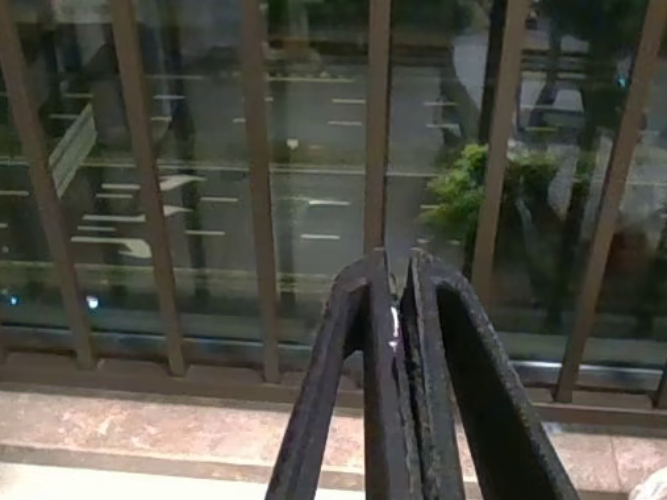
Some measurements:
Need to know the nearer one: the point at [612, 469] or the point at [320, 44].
the point at [320, 44]
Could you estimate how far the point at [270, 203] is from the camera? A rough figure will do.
97cm
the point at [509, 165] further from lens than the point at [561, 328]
nope
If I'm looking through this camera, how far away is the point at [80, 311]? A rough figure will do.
111cm
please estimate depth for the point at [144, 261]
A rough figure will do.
106cm
